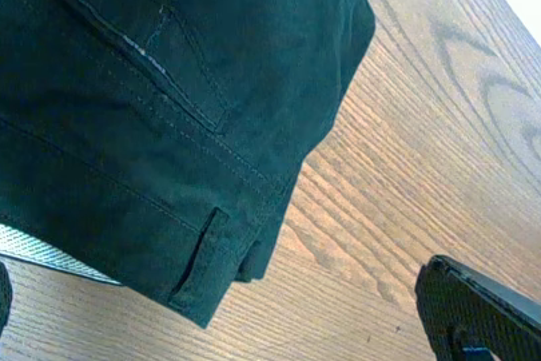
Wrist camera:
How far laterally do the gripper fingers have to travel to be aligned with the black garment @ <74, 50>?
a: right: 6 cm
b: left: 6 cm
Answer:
b
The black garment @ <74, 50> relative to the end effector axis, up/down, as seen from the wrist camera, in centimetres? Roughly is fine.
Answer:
up: 2 cm
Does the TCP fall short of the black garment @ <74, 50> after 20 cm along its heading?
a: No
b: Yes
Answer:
a
